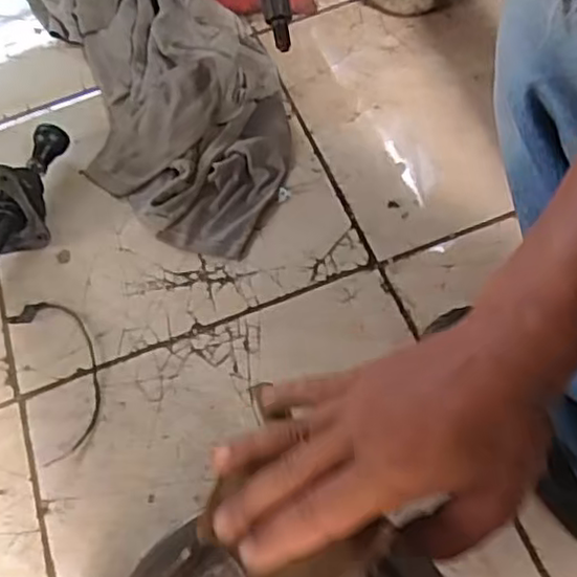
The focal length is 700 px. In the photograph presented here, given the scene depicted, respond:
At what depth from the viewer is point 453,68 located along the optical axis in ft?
2.87

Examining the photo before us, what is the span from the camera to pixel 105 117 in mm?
886

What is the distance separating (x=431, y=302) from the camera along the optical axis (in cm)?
73.3

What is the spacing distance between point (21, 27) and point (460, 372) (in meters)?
0.90

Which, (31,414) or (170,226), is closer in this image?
(31,414)

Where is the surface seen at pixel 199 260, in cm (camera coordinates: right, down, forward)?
(-10.0, -3.4, 78.4)

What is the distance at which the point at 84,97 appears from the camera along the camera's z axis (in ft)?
3.00

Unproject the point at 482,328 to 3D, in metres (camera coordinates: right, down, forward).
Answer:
(0.086, 0.017, 0.316)

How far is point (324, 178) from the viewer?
0.82 meters

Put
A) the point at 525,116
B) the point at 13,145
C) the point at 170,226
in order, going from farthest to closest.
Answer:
the point at 13,145, the point at 170,226, the point at 525,116

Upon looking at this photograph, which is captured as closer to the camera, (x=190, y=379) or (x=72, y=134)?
(x=190, y=379)

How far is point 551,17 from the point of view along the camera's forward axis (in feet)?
1.24

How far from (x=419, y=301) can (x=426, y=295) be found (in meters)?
0.01

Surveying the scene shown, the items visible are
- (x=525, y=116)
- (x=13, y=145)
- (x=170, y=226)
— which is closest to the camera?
(x=525, y=116)

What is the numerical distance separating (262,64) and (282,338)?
0.37 metres

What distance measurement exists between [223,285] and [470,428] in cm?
50.0

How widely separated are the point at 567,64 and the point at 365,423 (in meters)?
0.23

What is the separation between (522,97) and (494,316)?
6.11 inches

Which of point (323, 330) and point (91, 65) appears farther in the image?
point (91, 65)

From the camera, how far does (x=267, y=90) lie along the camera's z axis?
86.6cm

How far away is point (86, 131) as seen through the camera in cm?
88.1

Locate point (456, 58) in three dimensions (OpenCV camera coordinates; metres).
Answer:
(0.211, -0.293, 0.883)

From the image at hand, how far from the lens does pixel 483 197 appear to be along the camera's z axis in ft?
2.59
